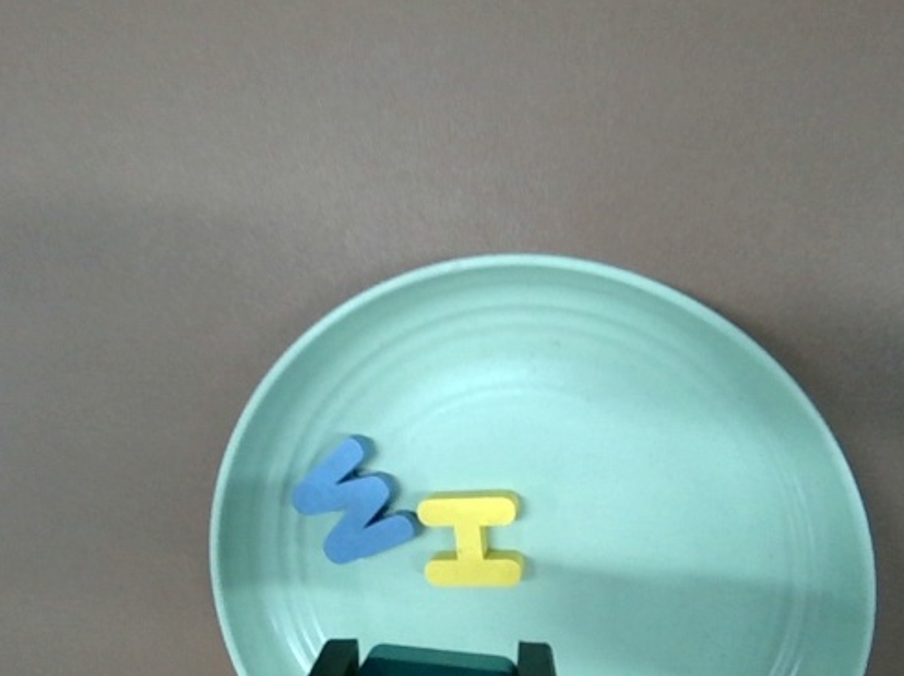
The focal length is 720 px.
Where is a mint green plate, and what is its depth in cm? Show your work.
Position in the image: (690, 531)
Edge pixels: (225, 453), (872, 554)
Size in the image = √((872 − 225)² + (554 − 453)²) = 655 px
True size ≈ 19.0 cm
Depth = focal length × true size / size in the image = 720 × 19.0 / 655 = 20.9 cm
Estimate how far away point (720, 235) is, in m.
0.208
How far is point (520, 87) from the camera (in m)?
0.211
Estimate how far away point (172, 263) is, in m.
0.244
